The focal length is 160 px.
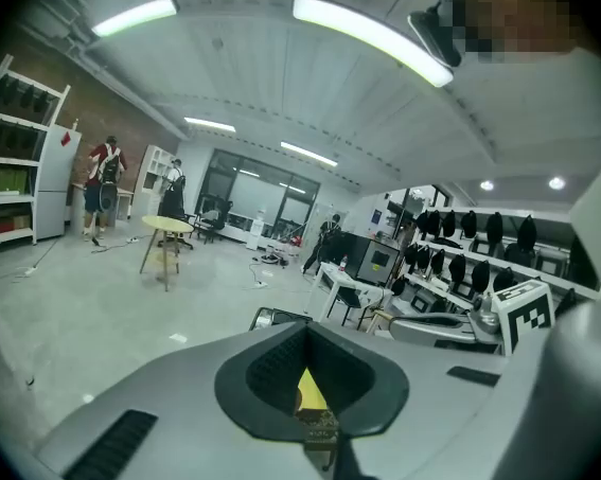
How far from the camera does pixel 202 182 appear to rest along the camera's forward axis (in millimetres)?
4408

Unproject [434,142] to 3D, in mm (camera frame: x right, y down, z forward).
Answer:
(1921, -1441, 1709)

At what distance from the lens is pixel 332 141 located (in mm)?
2731

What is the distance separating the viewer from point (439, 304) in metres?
1.123

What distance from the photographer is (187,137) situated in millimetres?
3587

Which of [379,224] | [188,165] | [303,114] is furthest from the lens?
[379,224]

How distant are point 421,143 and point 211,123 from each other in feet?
12.229

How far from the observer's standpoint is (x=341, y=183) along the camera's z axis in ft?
15.861

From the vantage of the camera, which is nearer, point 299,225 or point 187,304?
point 187,304

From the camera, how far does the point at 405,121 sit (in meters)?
1.638

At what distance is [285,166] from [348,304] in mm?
4153

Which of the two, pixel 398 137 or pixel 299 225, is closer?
pixel 398 137

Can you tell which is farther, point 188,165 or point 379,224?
point 379,224

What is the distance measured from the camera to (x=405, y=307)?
1.626 meters

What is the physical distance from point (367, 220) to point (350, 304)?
390.5cm

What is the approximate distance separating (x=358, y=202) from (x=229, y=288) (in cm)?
456.2

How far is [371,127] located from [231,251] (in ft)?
12.153

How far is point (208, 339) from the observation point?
1130 mm

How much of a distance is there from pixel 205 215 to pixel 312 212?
9.589 feet

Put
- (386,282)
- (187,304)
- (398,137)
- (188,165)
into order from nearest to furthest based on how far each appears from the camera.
1. (187,304)
2. (386,282)
3. (398,137)
4. (188,165)

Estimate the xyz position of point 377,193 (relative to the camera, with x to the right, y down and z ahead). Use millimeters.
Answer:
(2268, -1390, 4360)

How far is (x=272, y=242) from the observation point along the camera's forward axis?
4682 millimetres

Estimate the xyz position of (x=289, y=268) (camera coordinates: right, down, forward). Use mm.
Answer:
(-256, 690, 3803)
